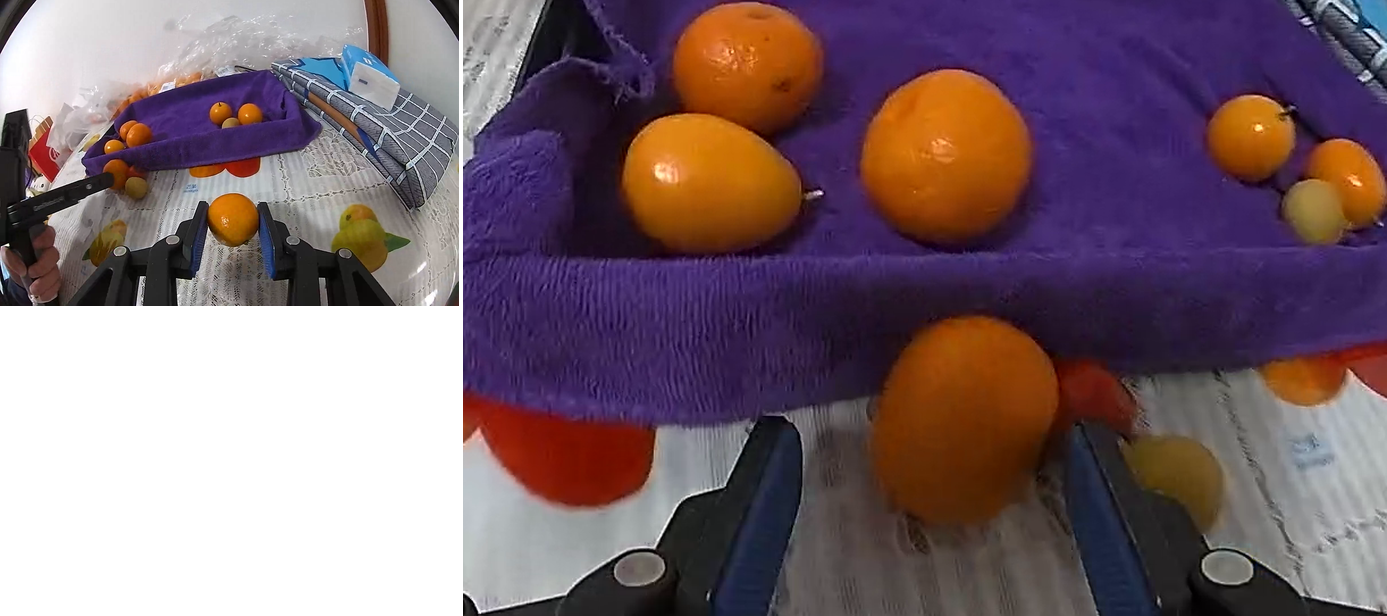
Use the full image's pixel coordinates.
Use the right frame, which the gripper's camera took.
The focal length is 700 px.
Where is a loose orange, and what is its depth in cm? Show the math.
Position in the image: (962, 417)
Opposite edges: (917, 519), (1007, 322)
Apparent size = √((1007 - 917)² + (519 - 322)²) = 217 px
Actual size ≈ 4.0 cm
Depth = focal length · actual size / apparent size = 700 · 4.0 / 217 = 12.9 cm
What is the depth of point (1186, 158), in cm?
23.8
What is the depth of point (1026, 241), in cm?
19.3
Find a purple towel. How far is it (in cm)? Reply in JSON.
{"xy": [1058, 13], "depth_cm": 29.7}
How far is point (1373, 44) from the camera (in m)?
0.291
